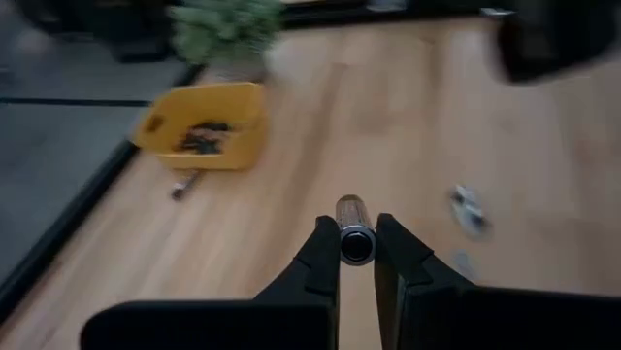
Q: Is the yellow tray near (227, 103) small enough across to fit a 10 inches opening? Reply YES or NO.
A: YES
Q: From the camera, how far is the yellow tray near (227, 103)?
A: 42.1 centimetres
